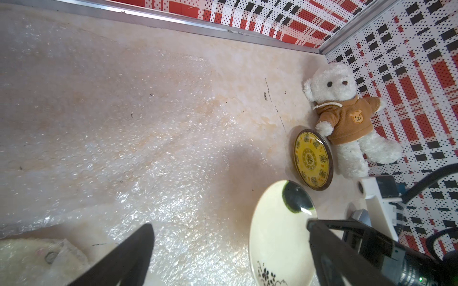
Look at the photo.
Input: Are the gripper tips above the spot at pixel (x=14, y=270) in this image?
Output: Yes
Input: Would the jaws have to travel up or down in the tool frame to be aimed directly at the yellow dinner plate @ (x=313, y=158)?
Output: Down
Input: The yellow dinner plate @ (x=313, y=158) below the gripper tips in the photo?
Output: No
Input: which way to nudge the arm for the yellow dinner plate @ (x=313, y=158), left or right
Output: Right
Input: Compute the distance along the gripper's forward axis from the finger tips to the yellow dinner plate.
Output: 30.8 cm
